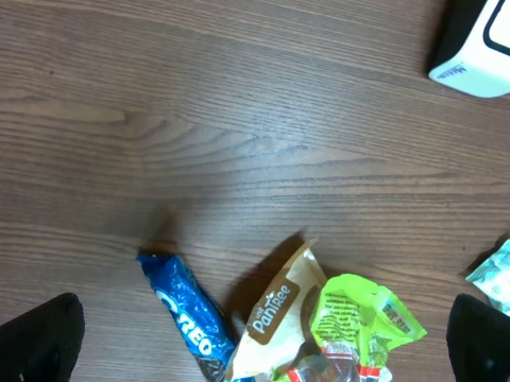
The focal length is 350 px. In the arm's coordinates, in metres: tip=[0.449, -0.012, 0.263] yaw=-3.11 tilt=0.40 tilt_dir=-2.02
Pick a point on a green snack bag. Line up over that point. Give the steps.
Green snack bag: pixel (363, 323)
Going straight down, the gripper lands at: (209, 198)
Offset right in the image ≈ 0.132 m
Offset up in the image ≈ -0.104 m
Image right, in the arm's axes = (cos(yaw), sin(yaw)) = (cos(-3.11), sin(-3.11)) = (-1.000, -0.032)
Image up, in the arm's axes = (-sin(yaw), cos(yaw)) = (0.032, -1.000)
Move = offset right × image right + offset up × image up = 0.132 × (-1.000, -0.032) + (-0.104) × (0.032, -1.000) = (-0.135, 0.100) m
New position = tip + move = (0.449, -0.012) + (-0.135, 0.100) = (0.314, 0.088) m
Length of the move = √((-0.135)² + 0.100²) = 0.168 m
Already lined up (within 0.02 m)? 0.168 ≥ 0.02, so no
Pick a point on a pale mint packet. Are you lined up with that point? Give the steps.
Pale mint packet: pixel (508, 277)
Going straight down, the gripper lands at: (209, 198)
Offset right in the image ≈ 0.345 m
Offset up in the image ≈ -0.096 m
Image right, in the arm's axes = (cos(yaw), sin(yaw)) = (cos(-3.11), sin(-3.11)) = (-1.000, -0.032)
Image up, in the arm's axes = (-sin(yaw), cos(yaw)) = (0.032, -1.000)
Move = offset right × image right + offset up × image up = 0.345 × (-1.000, -0.032) + (-0.096) × (0.032, -1.000) = (-0.348, 0.085) m
New position = tip + move = (0.449, -0.012) + (-0.348, 0.085) = (0.101, 0.073) m
Length of the move = √((-0.348)² + 0.085²) = 0.358 m
Lined up (within 0.02 m)? 0.358 ≥ 0.02, so no
